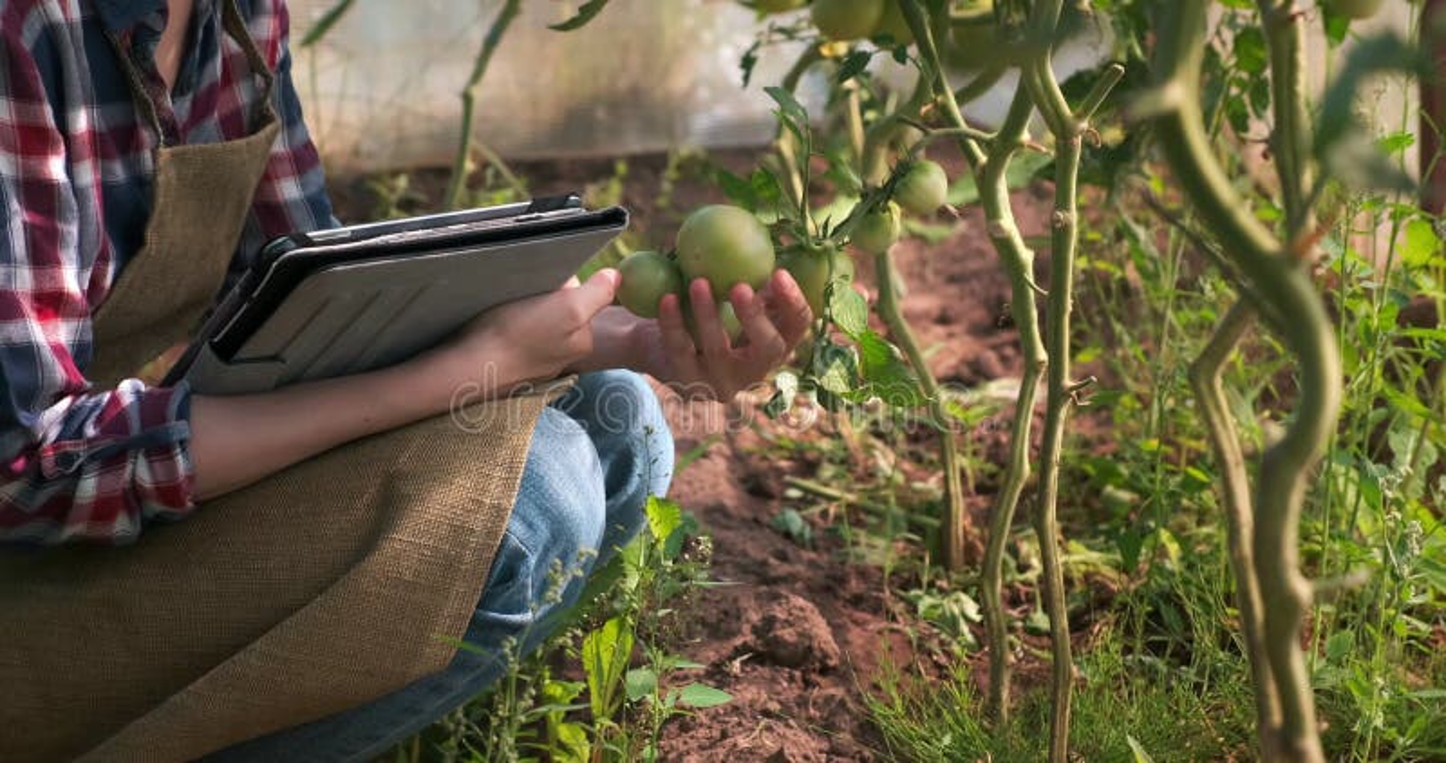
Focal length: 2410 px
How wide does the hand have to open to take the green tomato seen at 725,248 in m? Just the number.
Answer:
0.05
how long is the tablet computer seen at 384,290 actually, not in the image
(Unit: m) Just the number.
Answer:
0.26
